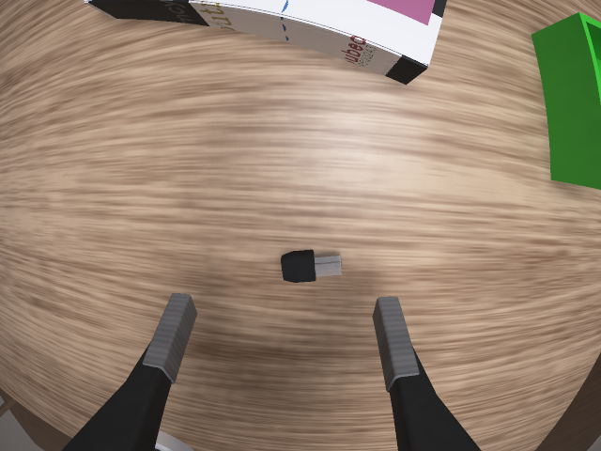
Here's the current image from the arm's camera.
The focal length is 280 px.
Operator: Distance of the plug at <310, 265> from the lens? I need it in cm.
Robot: Approx. 15.3 centimetres
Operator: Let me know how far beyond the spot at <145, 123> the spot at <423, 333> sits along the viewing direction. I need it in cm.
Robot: Approx. 2.3 centimetres
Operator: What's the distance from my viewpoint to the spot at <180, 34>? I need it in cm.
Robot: Approx. 13.6 centimetres
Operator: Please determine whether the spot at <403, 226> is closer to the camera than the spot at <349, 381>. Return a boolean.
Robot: True
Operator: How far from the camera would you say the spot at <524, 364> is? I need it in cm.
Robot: Approx. 18.0 centimetres
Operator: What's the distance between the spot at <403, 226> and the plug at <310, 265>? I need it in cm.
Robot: Approx. 5.8 centimetres
